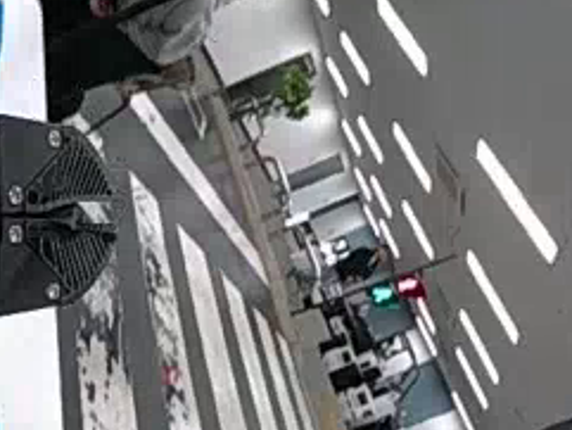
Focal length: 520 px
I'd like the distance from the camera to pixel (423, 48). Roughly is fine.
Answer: 207 in
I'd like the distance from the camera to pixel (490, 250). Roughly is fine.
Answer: 229 in
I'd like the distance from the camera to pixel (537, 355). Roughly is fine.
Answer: 219 in
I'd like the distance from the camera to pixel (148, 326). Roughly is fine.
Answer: 105 in
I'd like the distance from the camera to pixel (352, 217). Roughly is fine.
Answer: 408 in
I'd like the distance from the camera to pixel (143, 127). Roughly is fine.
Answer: 166 in
